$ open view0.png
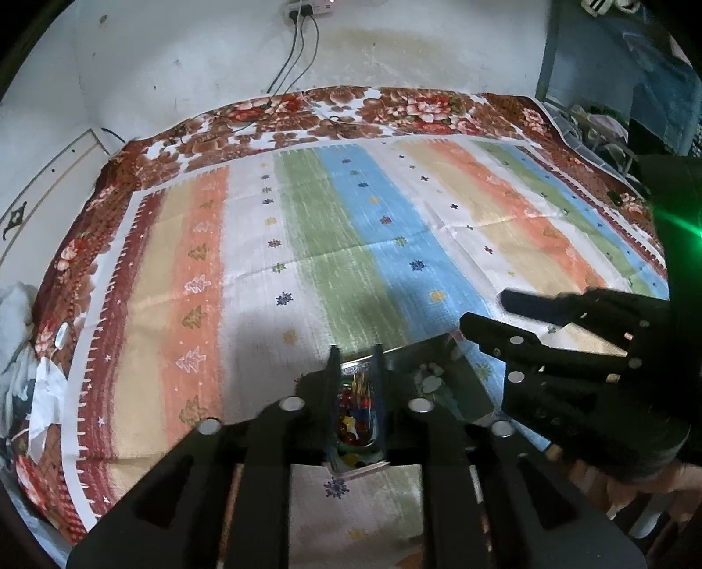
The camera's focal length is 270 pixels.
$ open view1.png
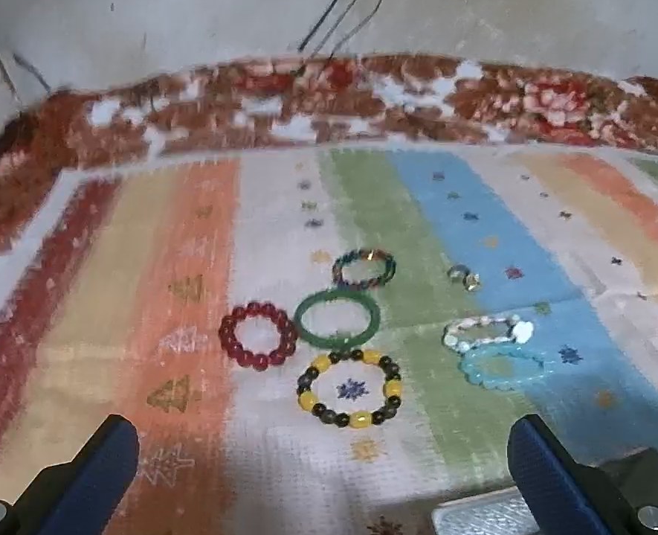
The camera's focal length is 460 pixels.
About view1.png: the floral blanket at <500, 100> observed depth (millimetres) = 913
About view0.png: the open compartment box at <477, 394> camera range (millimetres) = 215
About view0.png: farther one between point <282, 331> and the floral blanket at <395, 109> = floral blanket at <395, 109>
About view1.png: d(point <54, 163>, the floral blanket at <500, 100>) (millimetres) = 918
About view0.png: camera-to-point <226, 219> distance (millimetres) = 452
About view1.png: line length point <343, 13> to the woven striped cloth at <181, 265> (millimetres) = 828
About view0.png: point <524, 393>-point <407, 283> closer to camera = point <524, 393>
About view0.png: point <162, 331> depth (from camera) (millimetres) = 303
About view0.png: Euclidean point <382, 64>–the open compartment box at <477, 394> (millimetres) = 1161
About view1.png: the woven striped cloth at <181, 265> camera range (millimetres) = 458
